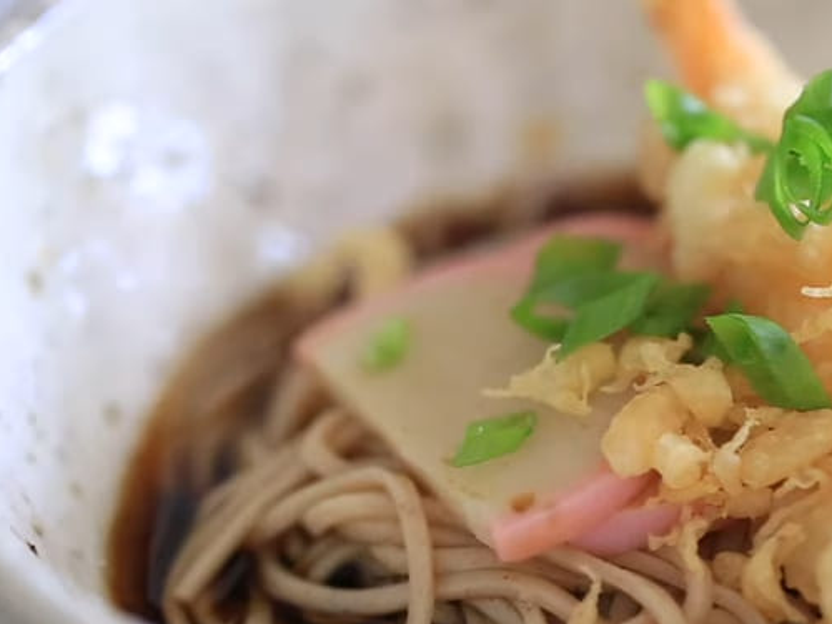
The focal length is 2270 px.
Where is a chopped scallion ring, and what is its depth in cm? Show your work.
Position in the image: (769, 361)
Opposite edges: (709, 316), (831, 406)
Apparent span = √((831 - 709)² + (406 - 316)²) = 152 px
Physical span ≈ 1.6 cm
Distance from the camera = focal length × physical span / apparent span = 2270 × 1.6 / 152 = 23.9 cm
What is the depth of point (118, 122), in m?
0.293
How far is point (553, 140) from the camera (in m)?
0.345
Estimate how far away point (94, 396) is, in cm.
28.5
